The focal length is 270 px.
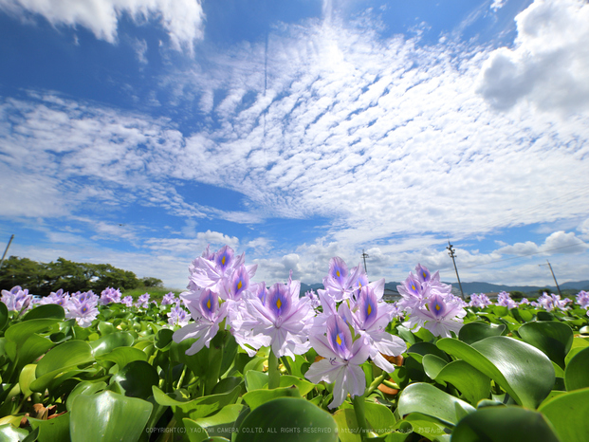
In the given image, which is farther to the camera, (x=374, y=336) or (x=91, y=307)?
(x=91, y=307)

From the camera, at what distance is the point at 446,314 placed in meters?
1.67

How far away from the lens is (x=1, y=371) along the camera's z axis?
5.46ft

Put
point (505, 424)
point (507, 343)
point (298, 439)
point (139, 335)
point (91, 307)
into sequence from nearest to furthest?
point (505, 424), point (298, 439), point (507, 343), point (139, 335), point (91, 307)

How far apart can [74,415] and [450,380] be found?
1272mm

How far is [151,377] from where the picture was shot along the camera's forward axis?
1.29 metres

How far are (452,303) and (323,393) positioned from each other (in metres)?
0.95

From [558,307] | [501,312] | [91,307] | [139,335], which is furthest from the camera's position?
[558,307]

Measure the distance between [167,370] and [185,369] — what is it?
0.10 meters

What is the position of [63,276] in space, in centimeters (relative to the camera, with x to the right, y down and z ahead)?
(-2611, 646, 2989)

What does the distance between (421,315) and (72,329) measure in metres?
2.66

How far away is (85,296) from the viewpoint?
3.35m

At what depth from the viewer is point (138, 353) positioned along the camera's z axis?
1389 mm

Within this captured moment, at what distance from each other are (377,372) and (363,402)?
835 mm

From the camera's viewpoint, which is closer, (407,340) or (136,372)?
(136,372)

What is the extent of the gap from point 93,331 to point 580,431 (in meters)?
3.44

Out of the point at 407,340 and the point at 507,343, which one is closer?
the point at 507,343

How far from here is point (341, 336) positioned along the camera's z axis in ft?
2.99

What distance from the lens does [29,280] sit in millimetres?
28733

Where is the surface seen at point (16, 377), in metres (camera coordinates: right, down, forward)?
(-1.60, 0.91, 1.52)

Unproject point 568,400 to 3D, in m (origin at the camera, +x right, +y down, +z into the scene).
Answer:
(0.55, 0.36, 0.53)

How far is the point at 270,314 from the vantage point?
3.55 feet

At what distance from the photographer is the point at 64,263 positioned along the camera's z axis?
30496mm
